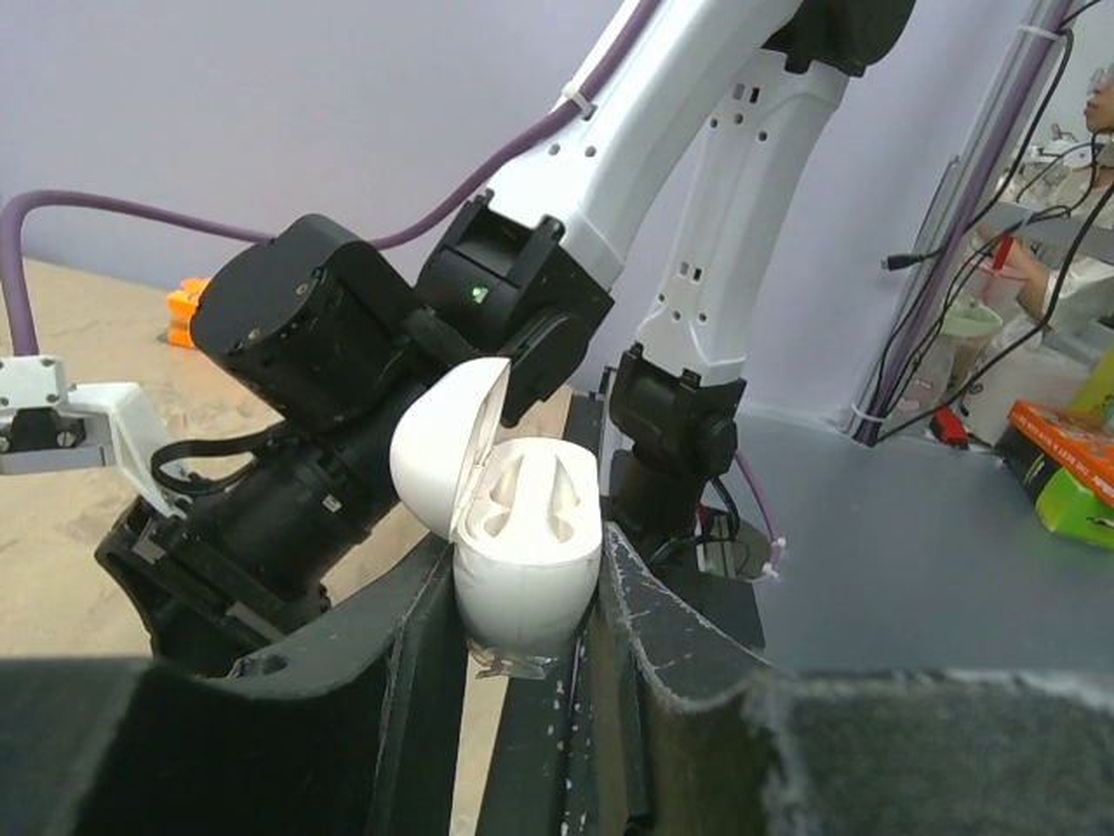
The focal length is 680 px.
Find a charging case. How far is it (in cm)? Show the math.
Pixel: (516, 504)
Edges: (446, 376), (575, 629)
Apparent size = sqrt((575 - 446)^2 + (629 - 376)^2) = 284 px
True size ≈ 5.2 cm
Distance from the camera = focal length * true size / apparent size = 680 * 5.2 / 284 = 12.5 cm
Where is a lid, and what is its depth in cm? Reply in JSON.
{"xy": [442, 443], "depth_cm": 11.0}
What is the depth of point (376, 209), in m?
0.738
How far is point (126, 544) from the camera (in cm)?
25.4
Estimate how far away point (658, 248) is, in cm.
73.0
